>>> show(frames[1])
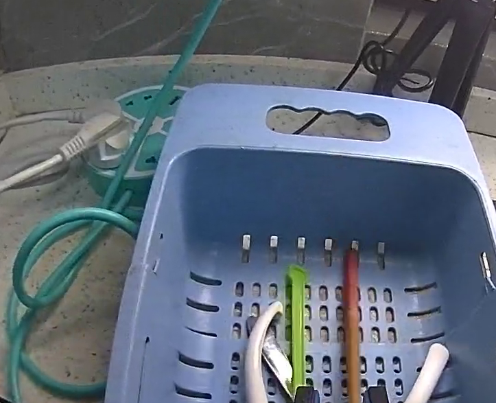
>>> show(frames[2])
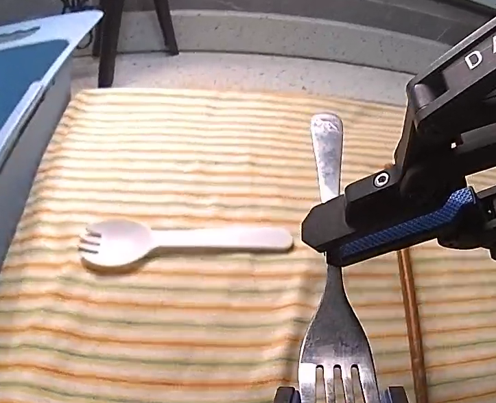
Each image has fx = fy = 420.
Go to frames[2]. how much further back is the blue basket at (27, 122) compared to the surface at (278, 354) roughly 6 cm
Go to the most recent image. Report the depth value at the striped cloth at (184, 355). roughly 17 cm
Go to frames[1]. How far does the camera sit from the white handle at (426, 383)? roughly 19 cm
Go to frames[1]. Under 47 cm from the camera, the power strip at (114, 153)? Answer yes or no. yes
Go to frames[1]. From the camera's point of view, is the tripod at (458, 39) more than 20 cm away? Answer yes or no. yes
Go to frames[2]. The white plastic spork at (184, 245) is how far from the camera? roughly 21 cm
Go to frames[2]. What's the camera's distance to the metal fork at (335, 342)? roughly 13 cm
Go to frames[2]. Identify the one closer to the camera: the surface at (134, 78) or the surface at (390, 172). the surface at (390, 172)
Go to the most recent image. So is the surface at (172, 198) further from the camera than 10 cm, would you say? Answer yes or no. yes
